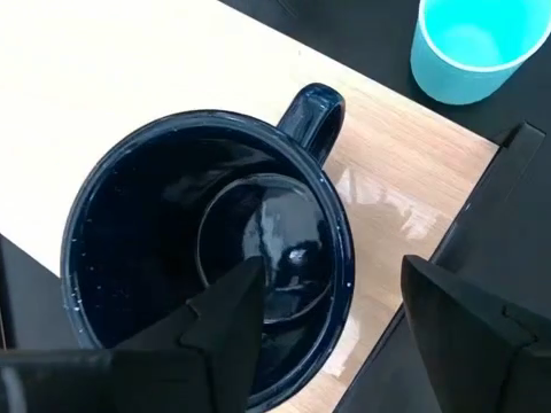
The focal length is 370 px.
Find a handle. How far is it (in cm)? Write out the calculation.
Pixel: (312, 118)
Opposite edges: (290, 103), (338, 133)
Apparent size = sqrt((338 - 290)**2 + (133 - 103)**2) = 57 px
Real size ~ 2.5 cm
Depth = focal length * real size / apparent size = 370 * 2.5 / 57 = 16.2 cm
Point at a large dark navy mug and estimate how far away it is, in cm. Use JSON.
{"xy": [208, 194], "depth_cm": 18.3}
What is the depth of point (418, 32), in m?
0.271
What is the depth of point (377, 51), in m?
0.364
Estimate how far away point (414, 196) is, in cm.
20.6
